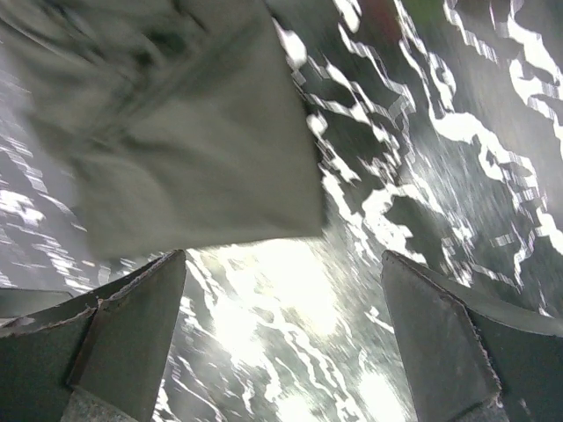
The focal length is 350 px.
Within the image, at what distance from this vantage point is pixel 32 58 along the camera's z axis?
291mm

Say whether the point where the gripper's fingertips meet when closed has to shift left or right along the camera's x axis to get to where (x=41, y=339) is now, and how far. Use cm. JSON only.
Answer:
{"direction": "left", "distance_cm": 4.3}

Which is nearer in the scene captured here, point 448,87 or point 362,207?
point 448,87

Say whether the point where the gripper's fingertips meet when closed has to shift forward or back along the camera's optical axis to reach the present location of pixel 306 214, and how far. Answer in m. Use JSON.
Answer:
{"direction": "forward", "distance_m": 0.138}

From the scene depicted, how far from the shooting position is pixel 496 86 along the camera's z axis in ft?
0.757

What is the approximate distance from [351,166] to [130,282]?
0.198 metres

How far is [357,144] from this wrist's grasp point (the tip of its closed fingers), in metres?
0.145

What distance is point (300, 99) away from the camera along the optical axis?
0.854 feet

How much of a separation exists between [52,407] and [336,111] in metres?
0.238

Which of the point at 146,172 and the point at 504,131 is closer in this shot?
the point at 504,131

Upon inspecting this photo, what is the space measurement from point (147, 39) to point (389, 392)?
37.7 centimetres

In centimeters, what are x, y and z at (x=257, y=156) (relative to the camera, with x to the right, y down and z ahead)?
(-2.3, -4.7, 28.1)

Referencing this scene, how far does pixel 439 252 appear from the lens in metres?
0.275

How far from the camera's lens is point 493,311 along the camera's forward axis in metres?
0.082

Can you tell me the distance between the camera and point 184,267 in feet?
0.498

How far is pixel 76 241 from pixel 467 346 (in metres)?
0.370

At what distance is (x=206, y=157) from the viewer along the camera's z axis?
29.0 centimetres

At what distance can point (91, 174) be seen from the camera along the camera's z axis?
0.318 m

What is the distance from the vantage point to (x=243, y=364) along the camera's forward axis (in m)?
0.353

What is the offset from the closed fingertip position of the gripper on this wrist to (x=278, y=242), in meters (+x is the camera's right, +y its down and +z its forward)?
(-0.004, 0.005, 0.152)

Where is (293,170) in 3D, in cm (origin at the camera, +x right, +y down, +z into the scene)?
(0.7, -3.5, 27.8)

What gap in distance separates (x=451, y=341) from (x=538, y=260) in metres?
0.230

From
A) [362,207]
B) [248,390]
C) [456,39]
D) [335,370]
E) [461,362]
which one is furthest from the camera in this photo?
[248,390]

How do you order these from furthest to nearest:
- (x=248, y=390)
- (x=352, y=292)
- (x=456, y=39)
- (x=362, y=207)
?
(x=248, y=390)
(x=352, y=292)
(x=362, y=207)
(x=456, y=39)

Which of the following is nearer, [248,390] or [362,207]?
[362,207]

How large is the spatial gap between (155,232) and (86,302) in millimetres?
244

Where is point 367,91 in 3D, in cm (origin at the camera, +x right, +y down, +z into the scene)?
(6.0, -8.9, 24.9)
